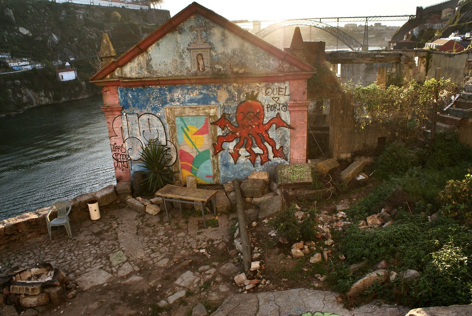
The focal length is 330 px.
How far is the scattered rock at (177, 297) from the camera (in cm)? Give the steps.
Endpoints: (167, 301), (185, 290)
Physical span ~ 38.5 cm
Apparent span = sqrt((185 - 167)**2 + (301 - 290)**2) = 21 px
Distance from the camera = focal length * physical span / apparent span = 330 * 38.5 / 21 = 605.0 cm
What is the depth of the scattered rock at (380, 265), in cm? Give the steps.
Endpoints: (373, 266), (388, 265)
Physical span ~ 23.7 cm
Apparent span = sqrt((388 - 373)**2 + (266 - 265)**2) = 15 px
Distance from the camera = focal length * physical span / apparent span = 330 * 23.7 / 15 = 521.4 cm
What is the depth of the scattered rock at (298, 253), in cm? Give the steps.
Endpoints: (290, 253), (304, 253)
Physical span ~ 25.2 cm
Apparent span = 304 - 290 = 14 px
Distance from the camera = focal length * physical span / apparent span = 330 * 25.2 / 14 = 594.0 cm
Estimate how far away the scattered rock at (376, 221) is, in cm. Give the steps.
Endpoints: (366, 221), (384, 221)
Physical span ~ 37.9 cm
Apparent span = 384 - 366 = 18 px
Distance from the camera = focal length * physical span / apparent span = 330 * 37.9 / 18 = 694.8 cm
